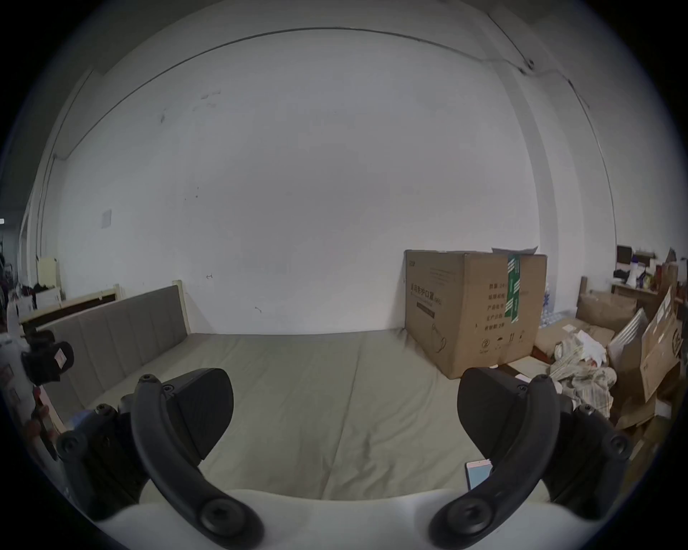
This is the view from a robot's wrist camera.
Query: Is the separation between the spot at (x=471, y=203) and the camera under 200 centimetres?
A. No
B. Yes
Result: B
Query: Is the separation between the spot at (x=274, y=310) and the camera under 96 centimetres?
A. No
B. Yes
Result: A
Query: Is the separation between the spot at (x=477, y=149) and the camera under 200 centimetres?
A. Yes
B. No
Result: A
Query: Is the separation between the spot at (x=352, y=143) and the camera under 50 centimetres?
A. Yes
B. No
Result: B
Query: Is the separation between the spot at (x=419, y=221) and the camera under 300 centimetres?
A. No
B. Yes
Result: B
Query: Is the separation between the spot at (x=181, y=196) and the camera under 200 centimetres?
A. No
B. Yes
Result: B
